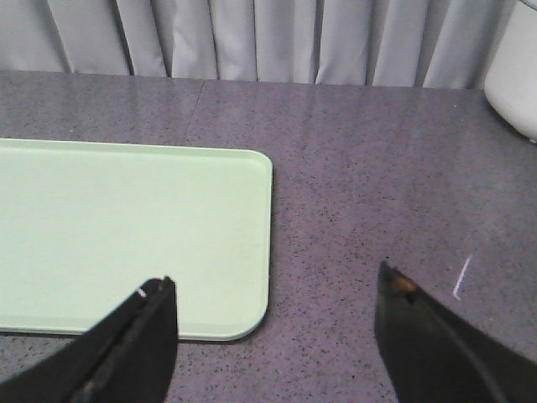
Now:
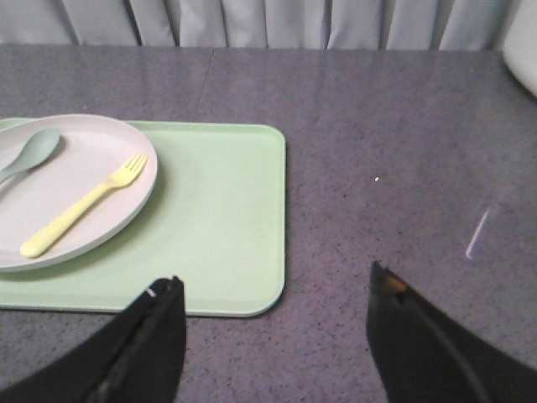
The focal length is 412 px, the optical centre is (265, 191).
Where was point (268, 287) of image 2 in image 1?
[250, 310]
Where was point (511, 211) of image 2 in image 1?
[498, 238]
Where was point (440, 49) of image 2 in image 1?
[424, 86]
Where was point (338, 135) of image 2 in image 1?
[325, 162]
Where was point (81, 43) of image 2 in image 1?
[73, 71]
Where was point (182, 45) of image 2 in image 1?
[173, 76]
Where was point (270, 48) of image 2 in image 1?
[260, 81]
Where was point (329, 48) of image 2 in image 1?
[317, 83]
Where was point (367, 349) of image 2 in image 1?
[353, 377]
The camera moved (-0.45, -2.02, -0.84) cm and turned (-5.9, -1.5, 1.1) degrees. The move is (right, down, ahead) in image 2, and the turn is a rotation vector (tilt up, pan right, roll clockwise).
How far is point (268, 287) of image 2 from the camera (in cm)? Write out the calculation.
Match in image 1: (250, 310)
Lens distortion: small
Without the rotation = (250, 310) rotated by (5.9, 1.5, -1.1) degrees = (263, 265)
Parallax in y = 265 − 287 = -22 px
Pixels from centre = 265 − 191 = 74 px
Depth = (focal length × move down − pixels from centre × move ahead) ÷ parallax = (412 × (-2.02) − 74 × (-0.84)) ÷ (-22) = (-832.24 − (-62.16)) ÷ (-22) = -770.08 ÷ (-22) = 35.0 cm
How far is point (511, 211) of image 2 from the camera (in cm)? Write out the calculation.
Match in image 1: (498, 238)
Lens distortion: small
Without the rotation = (498, 238) rotated by (5.9, 1.5, -1.1) degrees = (511, 191)
Parallax in y = 191 − 211 = -20 px
Pixels from centre = 191 − 191 = 0 px
Depth = (focal length × move down − pixels from centre × move ahead) ÷ parallax = (412 × (-2.02) − 0 × (-0.84)) ÷ (-20) = (-832.24 − 0) ÷ (-20) = -832.24 ÷ (-20) = 41.6 cm
